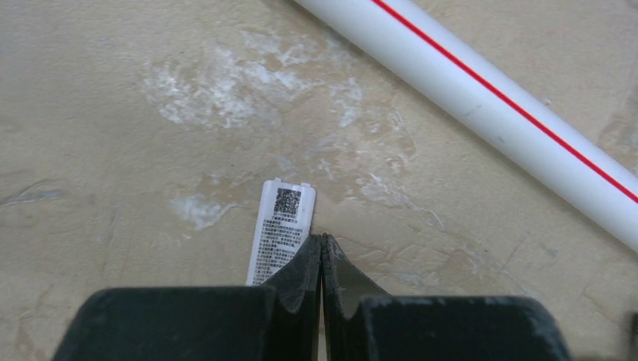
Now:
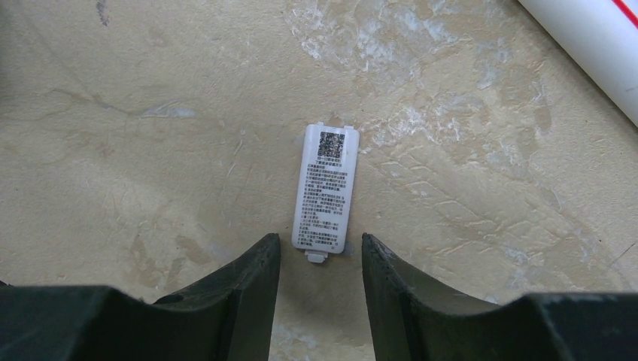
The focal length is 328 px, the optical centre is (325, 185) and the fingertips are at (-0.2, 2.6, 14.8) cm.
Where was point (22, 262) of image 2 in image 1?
out of view
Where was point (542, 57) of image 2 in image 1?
[394, 90]
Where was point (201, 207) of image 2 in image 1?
[86, 287]
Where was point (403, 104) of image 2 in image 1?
[271, 153]
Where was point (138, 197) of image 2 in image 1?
[15, 288]
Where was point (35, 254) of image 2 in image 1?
out of view
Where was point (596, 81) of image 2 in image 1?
[442, 107]
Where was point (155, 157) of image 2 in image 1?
[27, 244]
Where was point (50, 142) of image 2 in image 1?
out of view
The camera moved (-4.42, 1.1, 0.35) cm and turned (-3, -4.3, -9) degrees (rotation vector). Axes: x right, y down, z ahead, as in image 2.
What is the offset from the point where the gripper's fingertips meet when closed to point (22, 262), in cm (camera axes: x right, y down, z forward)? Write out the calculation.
Match in image 1: out of view, so can't triangulate
Depth ≈ 15.9 cm
Right of the camera ≈ -14.9 cm
Down from the camera ≈ 3.8 cm
From the fingertips = (right, down, depth) − fingertips = (-14.9, 3.8, 15.9) − (-0.2, 2.6, 14.8) = (-14.7, 1.2, 1.1) cm
Between the fingers? no
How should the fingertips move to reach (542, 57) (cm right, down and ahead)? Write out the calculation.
Match in image 1: (394, 90)
Lens distortion: small
Corrected for the turn = (394, 90) rotated by (3, 4.3, 9) degrees = (437, 83)
Disparity in x = 437 − 542 = -105 px
Pixels from centre = 437 − 325 = 112 px
Depth = (focal length × move right − pixels from centre × move ahead) / disparity = (328 × (-4.42) − 112 × 0.35) / (-105) = (-1449.76 − 39.2) / (-105) = -1488.96 / (-105) = 14.2 cm
Right of the camera ≈ 9.6 cm
Down from the camera ≈ -5.6 cm
From the fingertips = (right, down, depth) − fingertips = (9.6, -5.6, 14.2) − (-0.2, 2.6, 14.8) = (9.8, -8.2, -0.6) cm
Between the fingers? no
